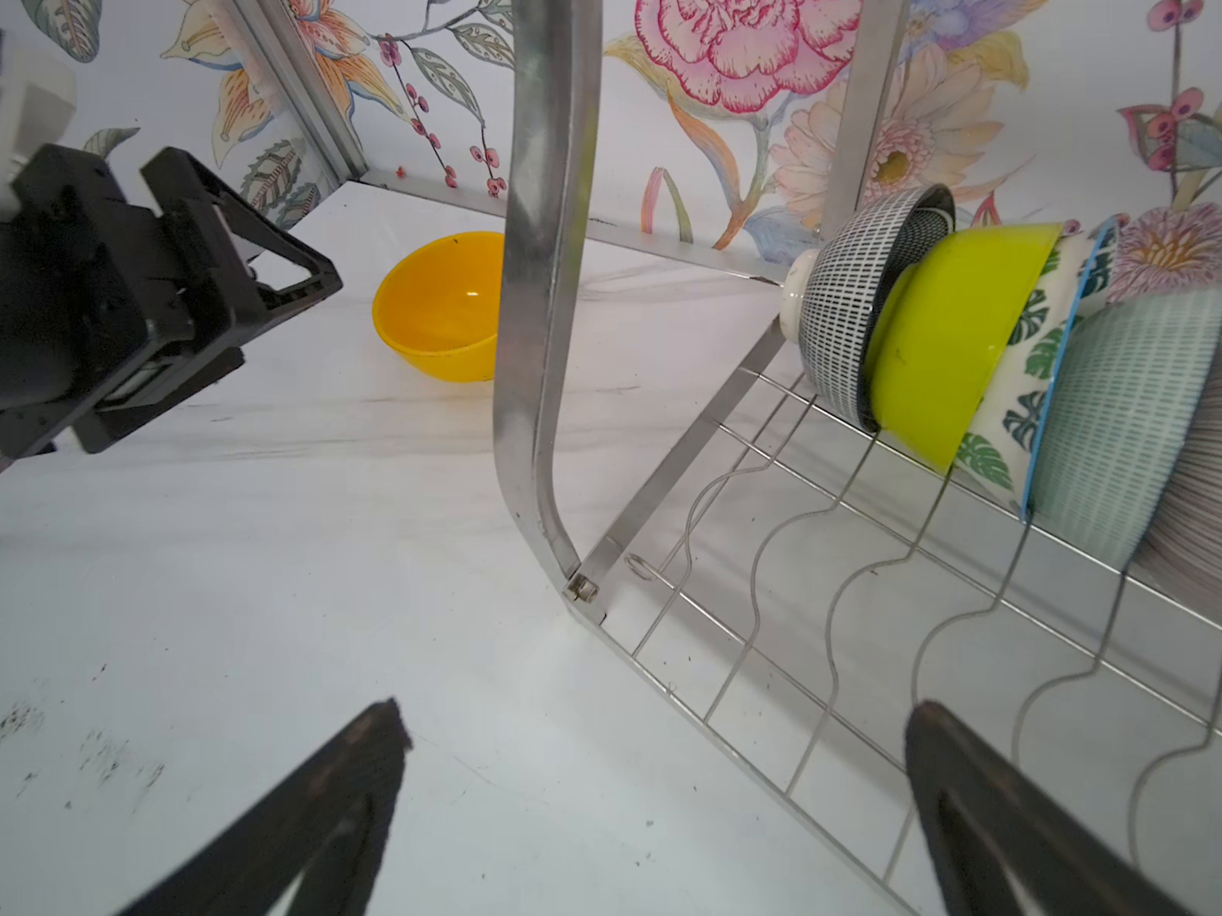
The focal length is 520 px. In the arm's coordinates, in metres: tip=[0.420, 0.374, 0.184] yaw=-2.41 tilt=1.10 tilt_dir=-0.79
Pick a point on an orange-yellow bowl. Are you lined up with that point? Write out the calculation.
Orange-yellow bowl: pixel (440, 309)
Spot straight below the gripper: (679, 795)
Offset right in the picture ≈ -0.161 m
Offset up in the picture ≈ 0.280 m
Picture right, in the arm's axes = (cos(yaw), sin(yaw)) = (cos(-2.41), sin(-2.41)) = (-0.744, -0.668)
Picture up, in the arm's axes = (-sin(yaw), cos(yaw)) = (0.668, -0.744)
Move = offset right · picture right + offset up · picture up = -0.161 · (-0.744, -0.668) + 0.280 · (0.668, -0.744) = (0.307, -0.101) m
Goal = tip + move = (0.420, 0.374) + (0.307, -0.101) = (0.727, 0.273) m
Length of the move = √(0.307² + (-0.101)²) = 0.323 m
Lined up (within 0.02 m)? 0.323 ≥ 0.02, so no
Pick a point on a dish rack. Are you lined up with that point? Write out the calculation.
Dish rack: pixel (544, 320)
Spot straight below the gripper: (679, 795)
Offset right in the picture ≈ -0.024 m
Offset up in the picture ≈ 0.087 m
Picture right, in the arm's axes = (cos(yaw), sin(yaw)) = (cos(-2.41), sin(-2.41)) = (-0.744, -0.668)
Picture up, in the arm's axes = (-sin(yaw), cos(yaw)) = (0.668, -0.744)
Move = offset right · picture right + offset up · picture up = -0.024 · (-0.744, -0.668) + 0.087 · (0.668, -0.744) = (0.076, -0.049) m
Goal = tip + move = (0.420, 0.374) + (0.076, -0.049) = (0.496, 0.325) m
Length of the move = √(0.076² + (-0.049)²) = 0.090 m
Lined up (within 0.02 m)? 0.090 ≥ 0.02, so no
